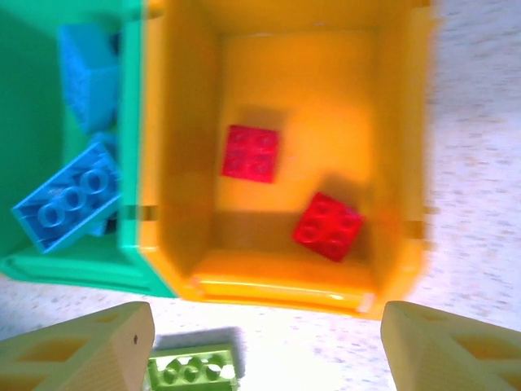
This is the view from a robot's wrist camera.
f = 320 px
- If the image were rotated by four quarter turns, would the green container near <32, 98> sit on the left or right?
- Left.
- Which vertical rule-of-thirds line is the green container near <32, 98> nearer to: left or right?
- Left.
